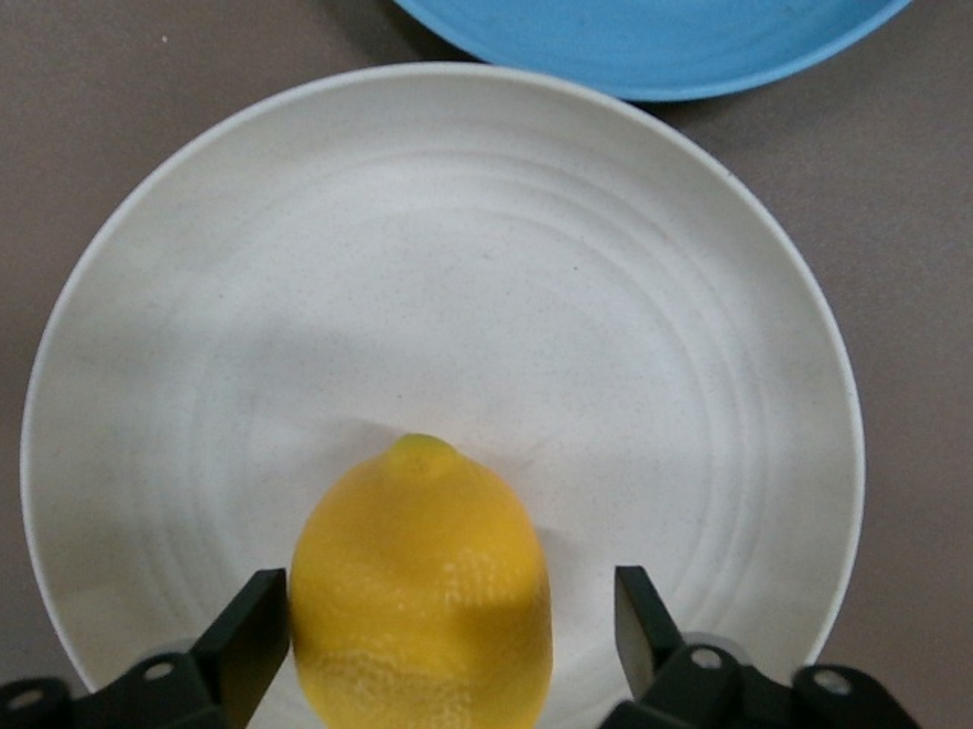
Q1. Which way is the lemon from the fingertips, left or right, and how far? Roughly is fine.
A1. 5 mm to the left

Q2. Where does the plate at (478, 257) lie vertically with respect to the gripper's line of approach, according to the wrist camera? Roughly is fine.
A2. 90 mm up

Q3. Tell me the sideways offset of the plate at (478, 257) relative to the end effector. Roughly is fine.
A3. 7 mm to the right

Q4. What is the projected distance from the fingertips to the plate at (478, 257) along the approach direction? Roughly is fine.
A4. about 20 mm

